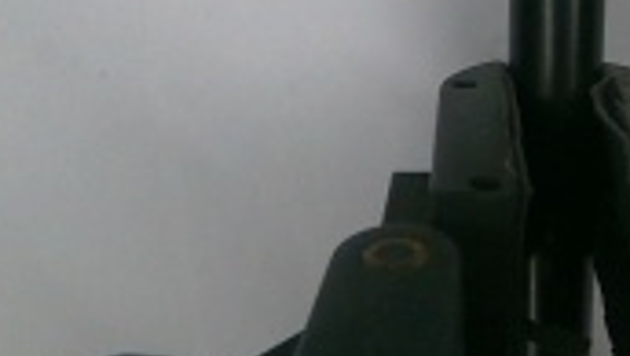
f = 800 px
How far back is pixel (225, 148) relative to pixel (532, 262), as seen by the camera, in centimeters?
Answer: 4.2 centimeters
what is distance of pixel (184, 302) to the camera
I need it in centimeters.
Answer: 13.8 centimeters
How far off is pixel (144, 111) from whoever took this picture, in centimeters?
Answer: 13.3 centimeters
